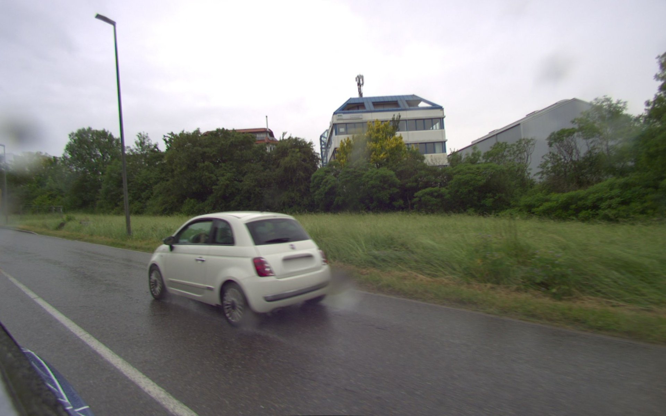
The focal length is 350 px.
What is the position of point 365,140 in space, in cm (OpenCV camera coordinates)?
(399, -682, 3673)

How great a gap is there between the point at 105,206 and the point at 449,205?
46703 mm

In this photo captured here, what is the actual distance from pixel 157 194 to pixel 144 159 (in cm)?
1626

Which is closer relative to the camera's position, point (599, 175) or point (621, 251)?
point (621, 251)

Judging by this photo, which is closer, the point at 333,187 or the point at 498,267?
the point at 498,267

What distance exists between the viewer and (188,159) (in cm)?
3716

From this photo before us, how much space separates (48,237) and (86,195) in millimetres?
41881

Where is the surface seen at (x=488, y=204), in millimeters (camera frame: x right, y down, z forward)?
(12615, -206, 27241)

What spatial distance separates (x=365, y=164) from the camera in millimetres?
31713

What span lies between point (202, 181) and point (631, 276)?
3603 centimetres

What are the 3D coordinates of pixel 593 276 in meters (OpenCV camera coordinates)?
(3.92, 1.01, 5.11)

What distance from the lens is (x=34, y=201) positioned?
61637 mm

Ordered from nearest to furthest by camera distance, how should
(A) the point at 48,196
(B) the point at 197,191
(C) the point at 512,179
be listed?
(C) the point at 512,179 → (B) the point at 197,191 → (A) the point at 48,196

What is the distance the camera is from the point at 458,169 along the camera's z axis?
98.1 ft

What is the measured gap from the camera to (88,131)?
5892cm

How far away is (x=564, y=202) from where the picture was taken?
22502mm

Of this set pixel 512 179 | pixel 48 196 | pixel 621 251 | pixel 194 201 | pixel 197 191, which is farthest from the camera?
pixel 48 196

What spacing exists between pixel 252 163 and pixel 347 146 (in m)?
11.9

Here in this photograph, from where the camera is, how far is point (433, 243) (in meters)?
7.17

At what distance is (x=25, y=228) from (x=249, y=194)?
20.3 m

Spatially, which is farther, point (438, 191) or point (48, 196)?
point (48, 196)

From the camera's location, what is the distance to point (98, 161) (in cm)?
5793

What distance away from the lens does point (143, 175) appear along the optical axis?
46376 millimetres
